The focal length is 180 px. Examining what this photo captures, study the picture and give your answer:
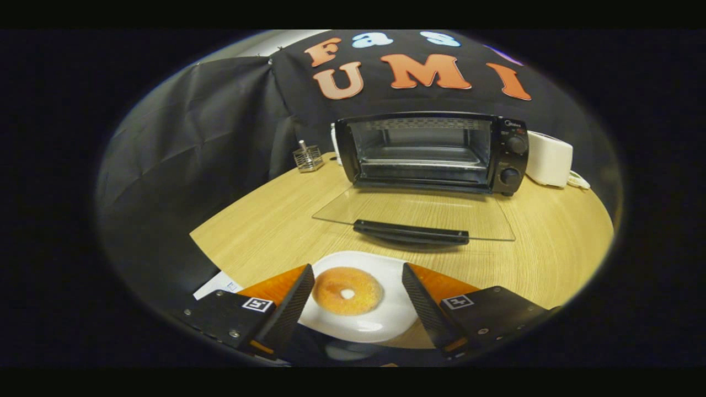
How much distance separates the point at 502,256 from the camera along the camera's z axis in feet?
0.54

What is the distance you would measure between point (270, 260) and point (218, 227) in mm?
300

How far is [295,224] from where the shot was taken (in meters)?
0.34

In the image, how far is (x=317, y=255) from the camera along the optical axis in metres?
0.25

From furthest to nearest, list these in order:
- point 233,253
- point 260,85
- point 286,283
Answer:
point 260,85 > point 233,253 > point 286,283

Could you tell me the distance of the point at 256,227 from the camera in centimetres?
35.9

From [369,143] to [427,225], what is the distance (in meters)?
0.29

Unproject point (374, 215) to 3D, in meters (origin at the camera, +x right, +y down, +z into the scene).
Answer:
(0.029, 0.028, 0.313)

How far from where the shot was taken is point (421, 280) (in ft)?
0.36

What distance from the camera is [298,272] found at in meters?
0.13

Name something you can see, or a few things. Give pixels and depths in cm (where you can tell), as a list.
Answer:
- black handle [411,232]: 21.6 cm
- white appliance [547,159]
- black toaster oven [436,151]: 41.2 cm
- sugared donut [347,290]
- wooden table [265,220]: 37.8 cm
- small wire holder [308,158]

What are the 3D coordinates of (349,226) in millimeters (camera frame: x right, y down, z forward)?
(-15, 49, 301)

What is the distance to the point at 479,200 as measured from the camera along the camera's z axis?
0.911ft

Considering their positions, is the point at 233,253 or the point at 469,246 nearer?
the point at 469,246

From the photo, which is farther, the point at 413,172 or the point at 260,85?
the point at 260,85

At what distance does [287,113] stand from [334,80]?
16.22 inches

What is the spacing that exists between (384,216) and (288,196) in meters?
0.31

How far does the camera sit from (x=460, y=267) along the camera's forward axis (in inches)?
7.02
